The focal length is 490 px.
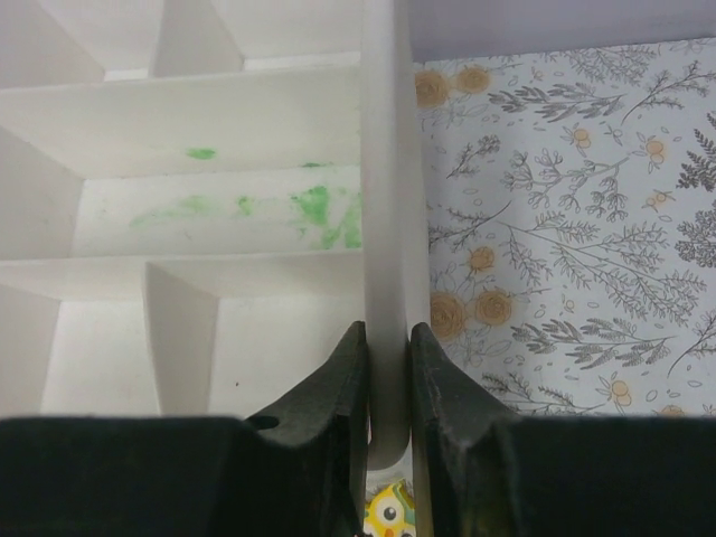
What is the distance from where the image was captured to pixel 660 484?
2.9 cm

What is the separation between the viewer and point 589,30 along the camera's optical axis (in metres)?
0.400

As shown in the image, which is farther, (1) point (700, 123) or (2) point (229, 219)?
(1) point (700, 123)

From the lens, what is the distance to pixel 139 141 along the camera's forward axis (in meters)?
0.176

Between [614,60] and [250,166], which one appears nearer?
[250,166]

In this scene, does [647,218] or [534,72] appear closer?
[647,218]

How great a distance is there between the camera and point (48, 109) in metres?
0.166

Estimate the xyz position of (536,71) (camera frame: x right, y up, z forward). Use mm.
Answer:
(155, 171, 410)

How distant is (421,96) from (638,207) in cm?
20.3

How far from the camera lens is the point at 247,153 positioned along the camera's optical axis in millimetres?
178

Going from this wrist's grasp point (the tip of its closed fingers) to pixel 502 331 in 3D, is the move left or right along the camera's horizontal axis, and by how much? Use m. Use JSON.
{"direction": "right", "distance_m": 0.098}

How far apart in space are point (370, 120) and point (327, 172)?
61mm

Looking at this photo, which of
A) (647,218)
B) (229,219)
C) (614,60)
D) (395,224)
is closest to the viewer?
(395,224)

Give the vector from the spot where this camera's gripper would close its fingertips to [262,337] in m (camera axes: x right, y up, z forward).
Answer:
(-0.042, -0.003, 0.018)

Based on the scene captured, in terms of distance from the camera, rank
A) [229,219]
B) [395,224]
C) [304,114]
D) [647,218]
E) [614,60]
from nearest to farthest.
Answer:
[395,224]
[304,114]
[229,219]
[647,218]
[614,60]

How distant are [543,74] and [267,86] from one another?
0.337m

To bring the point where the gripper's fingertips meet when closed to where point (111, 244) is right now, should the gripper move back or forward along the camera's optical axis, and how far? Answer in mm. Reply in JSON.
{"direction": "forward", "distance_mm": 44}

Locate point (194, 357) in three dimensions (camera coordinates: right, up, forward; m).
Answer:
(-0.053, -0.029, 0.160)

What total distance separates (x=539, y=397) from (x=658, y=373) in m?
0.085

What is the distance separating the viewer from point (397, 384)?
0.392 ft

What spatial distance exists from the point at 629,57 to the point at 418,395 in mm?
431

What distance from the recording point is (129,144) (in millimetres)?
179

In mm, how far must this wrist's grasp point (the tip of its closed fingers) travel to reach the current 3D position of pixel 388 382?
31

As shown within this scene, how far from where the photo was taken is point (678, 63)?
387mm

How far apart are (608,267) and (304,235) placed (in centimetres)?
27.1

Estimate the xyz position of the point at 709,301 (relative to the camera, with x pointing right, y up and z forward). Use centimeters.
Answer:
(25.5, -2.4, 33.0)

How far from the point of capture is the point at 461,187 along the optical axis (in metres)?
0.393
